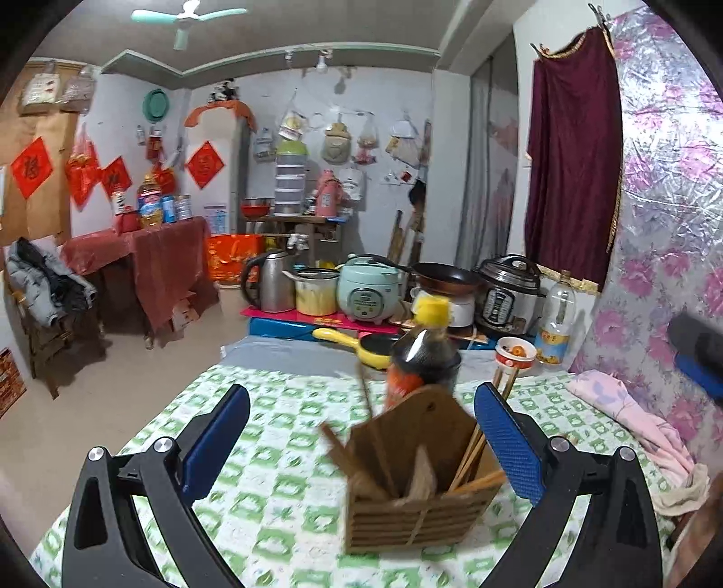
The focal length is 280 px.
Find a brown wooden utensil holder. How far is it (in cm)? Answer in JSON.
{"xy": [430, 419], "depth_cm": 24.0}
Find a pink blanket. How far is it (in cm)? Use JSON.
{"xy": [586, 384], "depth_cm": 50.6}
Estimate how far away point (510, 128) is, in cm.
185.3
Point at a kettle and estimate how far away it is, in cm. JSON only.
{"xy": [274, 296], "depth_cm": 98.2}
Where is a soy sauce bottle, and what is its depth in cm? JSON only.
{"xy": [425, 356], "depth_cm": 25.3}
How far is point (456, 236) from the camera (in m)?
2.160
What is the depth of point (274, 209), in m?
1.987
